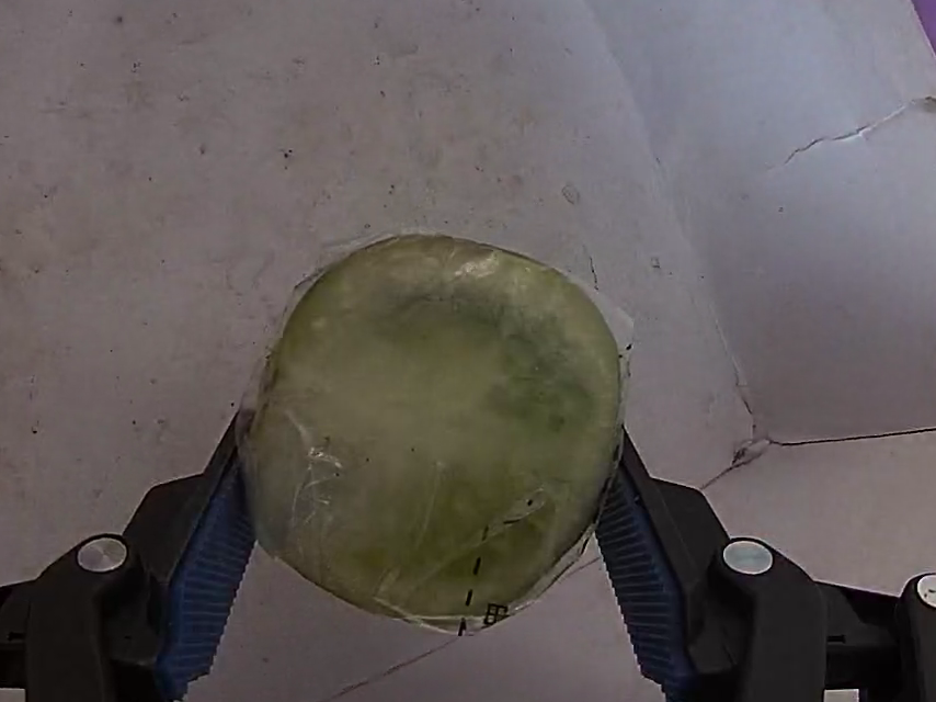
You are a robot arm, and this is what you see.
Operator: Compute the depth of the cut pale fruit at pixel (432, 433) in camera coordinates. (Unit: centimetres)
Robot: approx. 9.7 cm
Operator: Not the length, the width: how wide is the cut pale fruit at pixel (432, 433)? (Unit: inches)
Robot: approx. 2.2 in
